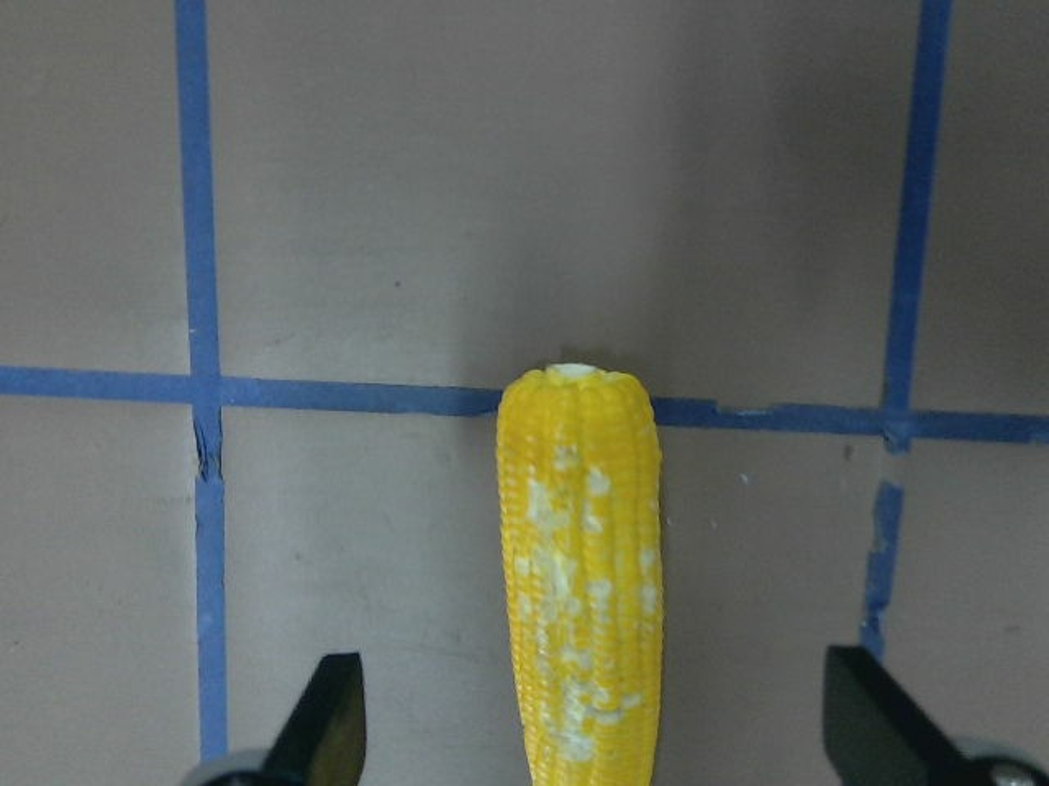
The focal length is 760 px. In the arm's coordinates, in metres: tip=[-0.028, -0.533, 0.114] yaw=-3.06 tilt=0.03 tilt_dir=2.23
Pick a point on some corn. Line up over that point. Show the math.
Corn: pixel (577, 446)
Going straight down, the gripper lands at: (570, 565)
Error right in the image ≈ 0.003 m
Error up in the image ≈ 0.035 m
Image right, in the arm's axes = (cos(yaw), sin(yaw)) = (cos(-3.06), sin(-3.06)) = (-0.997, -0.082)
Image up, in the arm's axes = (-sin(yaw), cos(yaw)) = (0.082, -0.997)
Move = error right · image right + error up · image up = 0.003 · (-0.997, -0.082) + 0.035 · (0.082, -0.997) = (0.000, -0.035) m
Goal = tip + move = (-0.028, -0.533) + (0.000, -0.035) = (-0.028, -0.568) m
Distance to move = √(0.000² + (-0.035)²) = 0.035 m
Lined up before moving (within 0.02 m)? 0.035 ≥ 0.02, so no
